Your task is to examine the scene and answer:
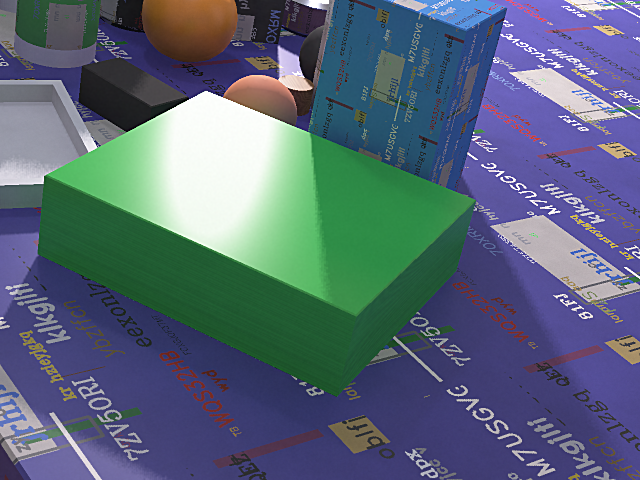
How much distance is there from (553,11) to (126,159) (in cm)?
70.8

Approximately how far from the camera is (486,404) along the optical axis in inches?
28.33

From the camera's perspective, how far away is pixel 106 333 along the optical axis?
2.330 ft

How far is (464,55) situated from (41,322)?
12.02 inches

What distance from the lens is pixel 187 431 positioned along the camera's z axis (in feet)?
2.14

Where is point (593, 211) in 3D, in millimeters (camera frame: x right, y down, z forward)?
(205, -21, 956)

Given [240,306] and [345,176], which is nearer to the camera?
[240,306]

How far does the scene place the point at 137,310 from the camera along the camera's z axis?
2.411 feet

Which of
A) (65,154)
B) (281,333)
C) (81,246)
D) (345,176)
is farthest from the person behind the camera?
(65,154)

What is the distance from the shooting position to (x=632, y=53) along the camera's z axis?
1.28 metres

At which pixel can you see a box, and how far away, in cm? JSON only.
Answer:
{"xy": [257, 235], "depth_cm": 72.3}

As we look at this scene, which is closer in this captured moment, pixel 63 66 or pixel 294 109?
pixel 294 109

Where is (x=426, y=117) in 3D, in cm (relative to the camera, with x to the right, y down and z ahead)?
(6.8, -7.8, 81.4)

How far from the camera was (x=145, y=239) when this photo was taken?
2.361 feet

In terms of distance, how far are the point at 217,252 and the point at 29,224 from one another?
0.16m

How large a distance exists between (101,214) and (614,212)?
418 millimetres

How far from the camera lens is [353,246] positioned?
733 mm

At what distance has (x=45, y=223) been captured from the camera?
751 mm
